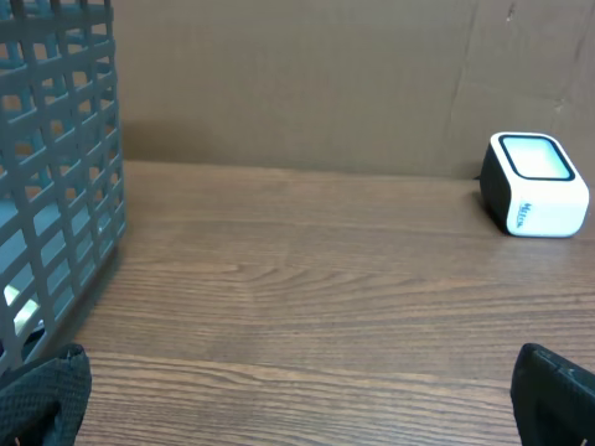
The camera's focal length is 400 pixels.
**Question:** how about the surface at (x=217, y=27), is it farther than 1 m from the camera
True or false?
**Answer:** False.

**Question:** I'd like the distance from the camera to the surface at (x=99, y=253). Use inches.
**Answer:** 12.8 in.

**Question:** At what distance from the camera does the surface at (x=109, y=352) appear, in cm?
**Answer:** 30.5 cm.

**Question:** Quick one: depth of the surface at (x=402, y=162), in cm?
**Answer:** 61.4 cm.

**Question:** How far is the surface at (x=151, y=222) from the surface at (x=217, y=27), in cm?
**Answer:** 27.9 cm.

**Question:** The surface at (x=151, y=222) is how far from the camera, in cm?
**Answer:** 47.5 cm.

